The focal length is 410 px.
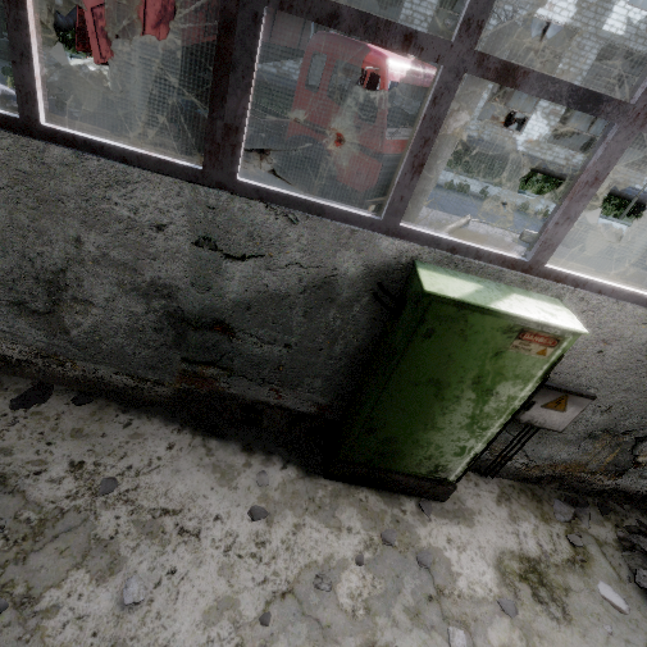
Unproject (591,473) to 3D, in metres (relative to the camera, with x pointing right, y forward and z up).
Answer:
(3.23, 5.10, -1.82)

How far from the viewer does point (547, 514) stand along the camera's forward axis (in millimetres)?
4959

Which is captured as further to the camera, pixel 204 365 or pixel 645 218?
pixel 645 218

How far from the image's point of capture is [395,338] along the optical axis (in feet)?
11.2

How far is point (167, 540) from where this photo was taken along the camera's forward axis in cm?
346

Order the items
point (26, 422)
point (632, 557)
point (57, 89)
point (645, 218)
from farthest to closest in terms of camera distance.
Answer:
point (645, 218), point (57, 89), point (632, 557), point (26, 422)

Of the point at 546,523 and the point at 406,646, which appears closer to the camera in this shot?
the point at 406,646

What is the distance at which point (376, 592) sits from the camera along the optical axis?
3.65m

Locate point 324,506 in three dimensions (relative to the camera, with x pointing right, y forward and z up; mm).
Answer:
(4, 4159, -1876)

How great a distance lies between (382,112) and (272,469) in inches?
250

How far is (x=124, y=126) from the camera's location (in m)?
11.8

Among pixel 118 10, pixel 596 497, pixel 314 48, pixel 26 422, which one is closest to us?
pixel 26 422

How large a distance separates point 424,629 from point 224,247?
145 inches

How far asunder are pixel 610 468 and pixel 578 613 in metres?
1.72

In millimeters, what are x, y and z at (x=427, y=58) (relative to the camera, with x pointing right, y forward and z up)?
(648, 2657, 1673)

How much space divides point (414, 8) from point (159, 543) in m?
26.0

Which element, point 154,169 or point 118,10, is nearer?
point 154,169

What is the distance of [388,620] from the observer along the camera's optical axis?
11.5ft

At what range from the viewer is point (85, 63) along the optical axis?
12590 mm

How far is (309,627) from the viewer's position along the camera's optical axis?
3282 millimetres

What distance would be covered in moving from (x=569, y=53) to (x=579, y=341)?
25.8 metres

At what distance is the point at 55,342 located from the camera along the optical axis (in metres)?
3.98

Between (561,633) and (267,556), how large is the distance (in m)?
2.85
